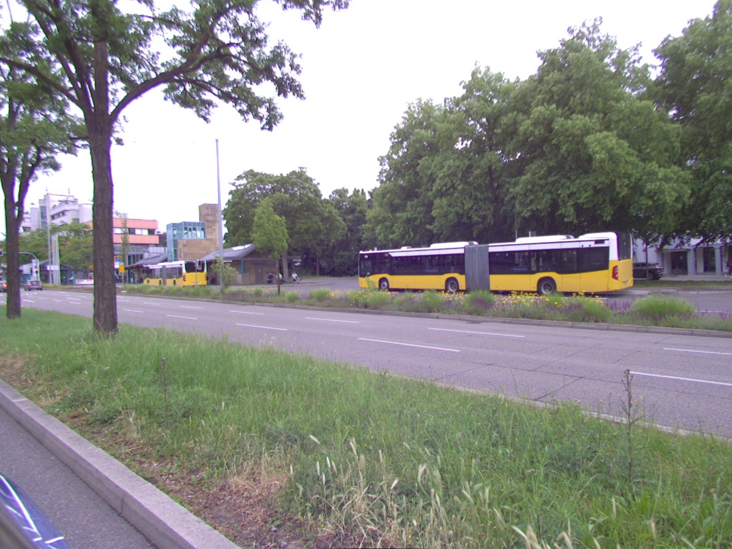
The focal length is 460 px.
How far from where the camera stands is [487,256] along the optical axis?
25.7m

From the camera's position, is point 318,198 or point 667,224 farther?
point 318,198

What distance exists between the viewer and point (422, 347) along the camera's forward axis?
9652 mm

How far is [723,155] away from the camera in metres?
23.8

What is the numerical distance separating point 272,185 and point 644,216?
35042mm

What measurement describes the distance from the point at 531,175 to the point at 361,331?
57.2 ft

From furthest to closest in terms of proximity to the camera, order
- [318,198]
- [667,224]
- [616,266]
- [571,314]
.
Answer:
[318,198] > [667,224] > [616,266] > [571,314]

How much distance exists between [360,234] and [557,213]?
142ft

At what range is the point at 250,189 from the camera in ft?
158

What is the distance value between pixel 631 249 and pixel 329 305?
15.1 m

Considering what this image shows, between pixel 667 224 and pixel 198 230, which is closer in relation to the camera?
pixel 667 224

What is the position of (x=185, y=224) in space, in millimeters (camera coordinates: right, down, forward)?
(-26110, -7068, 67067)

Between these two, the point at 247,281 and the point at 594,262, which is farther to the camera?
the point at 247,281

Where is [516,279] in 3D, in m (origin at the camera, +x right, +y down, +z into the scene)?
(8.11, 0.28, 24.42)

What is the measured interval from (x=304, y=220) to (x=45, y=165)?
115 feet

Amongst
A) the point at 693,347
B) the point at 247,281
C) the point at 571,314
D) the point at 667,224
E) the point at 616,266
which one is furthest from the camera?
the point at 247,281

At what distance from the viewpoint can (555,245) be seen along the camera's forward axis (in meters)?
22.7

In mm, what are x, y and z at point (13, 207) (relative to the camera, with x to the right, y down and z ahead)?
(-11645, -2137, 15444)

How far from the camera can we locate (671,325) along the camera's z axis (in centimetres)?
1186

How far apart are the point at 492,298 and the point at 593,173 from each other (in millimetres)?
11984

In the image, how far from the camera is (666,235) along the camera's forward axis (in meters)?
27.9

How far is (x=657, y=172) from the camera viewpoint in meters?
21.2

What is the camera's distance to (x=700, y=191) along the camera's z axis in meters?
23.5
